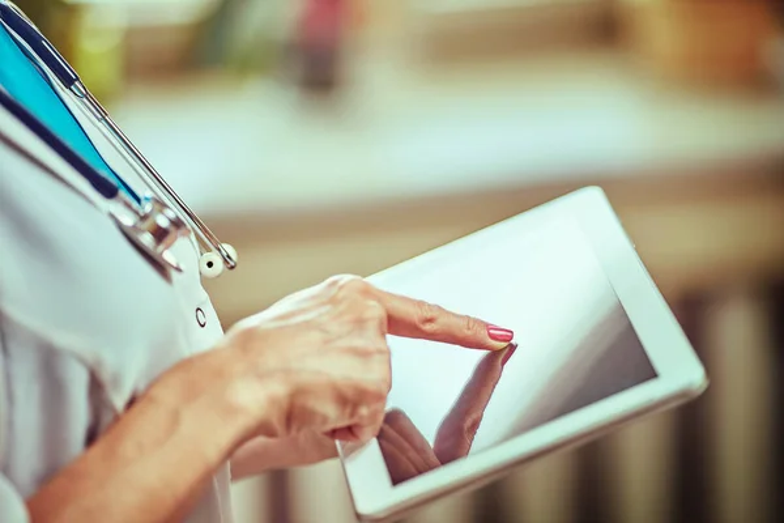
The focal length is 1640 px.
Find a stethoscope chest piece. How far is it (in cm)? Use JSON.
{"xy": [152, 229], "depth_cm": 89.7}
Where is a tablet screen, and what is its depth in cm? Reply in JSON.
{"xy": [516, 375], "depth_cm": 104.5}
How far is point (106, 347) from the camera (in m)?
0.876
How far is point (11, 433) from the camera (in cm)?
88.1
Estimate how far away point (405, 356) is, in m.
1.069
